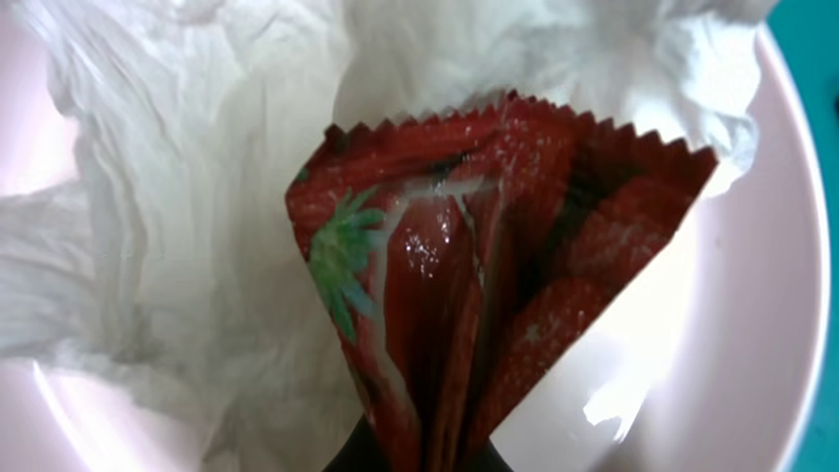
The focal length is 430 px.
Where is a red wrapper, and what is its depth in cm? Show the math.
Pixel: (481, 218)
Opposite edges: (353, 129), (580, 336)
Size in pixels = √((580 - 353)² + (336 - 129)²) = 307 px
Actual size ≈ 6.1 cm
Distance = focal length × actual size / size in pixels = 430 × 6.1 / 307 = 8.5 cm
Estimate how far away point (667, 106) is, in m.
0.09
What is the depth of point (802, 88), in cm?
8.7
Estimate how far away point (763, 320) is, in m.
0.09
